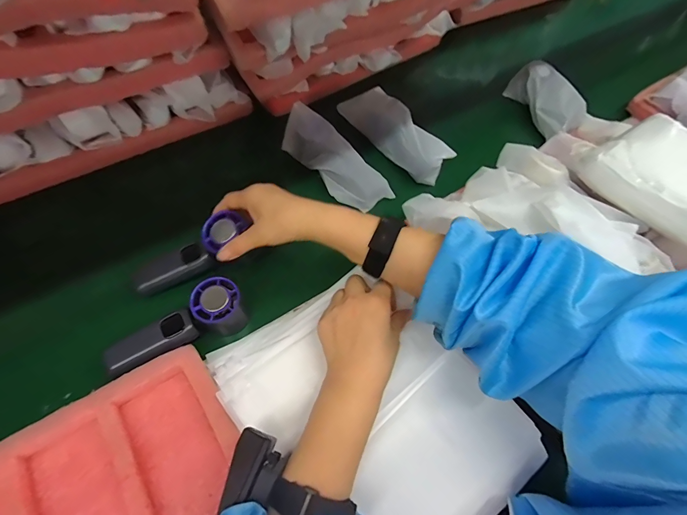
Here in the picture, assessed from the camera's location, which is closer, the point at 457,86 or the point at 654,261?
the point at 654,261

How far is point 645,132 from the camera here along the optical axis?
0.452 meters

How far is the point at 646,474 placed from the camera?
205 mm

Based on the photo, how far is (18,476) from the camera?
309 mm

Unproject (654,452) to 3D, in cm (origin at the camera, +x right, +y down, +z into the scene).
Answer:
(18.2, 11.4, 20.5)

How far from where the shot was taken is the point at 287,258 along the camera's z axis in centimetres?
58.7

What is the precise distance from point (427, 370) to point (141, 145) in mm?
521

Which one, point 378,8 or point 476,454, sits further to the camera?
point 378,8

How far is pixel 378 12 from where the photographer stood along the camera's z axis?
22.33 inches

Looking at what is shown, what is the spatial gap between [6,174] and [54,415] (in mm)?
355

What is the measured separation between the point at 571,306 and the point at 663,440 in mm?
92

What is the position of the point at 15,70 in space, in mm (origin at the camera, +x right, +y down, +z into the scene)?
(-381, -217, 407)

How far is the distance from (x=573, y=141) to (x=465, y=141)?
0.270 meters

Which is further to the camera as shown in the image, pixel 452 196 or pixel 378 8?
pixel 378 8

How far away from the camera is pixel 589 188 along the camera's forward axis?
485 mm

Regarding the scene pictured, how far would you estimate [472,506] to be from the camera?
0.320 meters

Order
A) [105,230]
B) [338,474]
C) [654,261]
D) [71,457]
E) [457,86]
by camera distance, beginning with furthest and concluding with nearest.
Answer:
1. [457,86]
2. [105,230]
3. [654,261]
4. [71,457]
5. [338,474]

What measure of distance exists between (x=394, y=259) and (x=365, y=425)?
0.489 feet

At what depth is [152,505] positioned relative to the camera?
0.310m

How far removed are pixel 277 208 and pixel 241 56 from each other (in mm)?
292

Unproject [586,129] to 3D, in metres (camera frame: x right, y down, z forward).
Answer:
(0.406, -0.215, 0.586)

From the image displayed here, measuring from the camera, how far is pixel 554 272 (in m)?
0.293

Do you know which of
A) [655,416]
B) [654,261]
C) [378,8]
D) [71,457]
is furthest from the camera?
[378,8]
